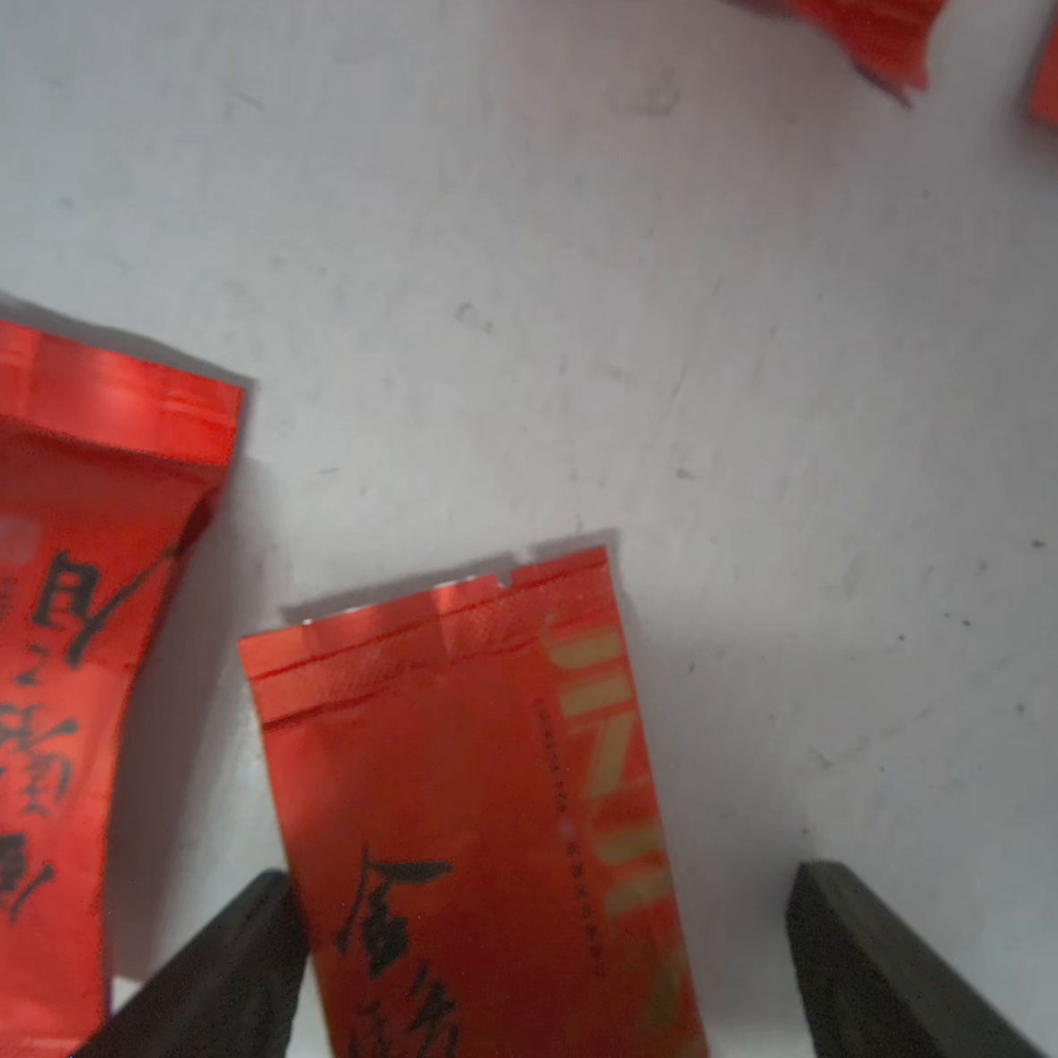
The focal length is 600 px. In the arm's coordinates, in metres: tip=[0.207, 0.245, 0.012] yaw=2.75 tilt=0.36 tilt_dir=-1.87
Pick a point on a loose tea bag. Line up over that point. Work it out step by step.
Loose tea bag: pixel (471, 773)
Spot straight below the gripper: (497, 879)
Gap right in the image ~ -0.003 m
Gap up in the image ~ 0.021 m
Image right, in the arm's axes = (cos(yaw), sin(yaw)) = (cos(2.75), sin(2.75)) = (-0.924, 0.382)
Image up, in the arm's axes = (-sin(yaw), cos(yaw)) = (-0.382, -0.924)
Move = gap right * image right + gap up * image up = -0.003 * (-0.924, 0.382) + 0.021 * (-0.382, -0.924) = (-0.005, -0.021) m
New position = tip + move = (0.207, 0.245) + (-0.005, -0.021) = (0.202, 0.224) m
Distance to move = sqrt((-0.005)**2 + (-0.021)**2) = 0.022 m
Lined up already (within 0.02 m)? 0.022 >= 0.02, so no
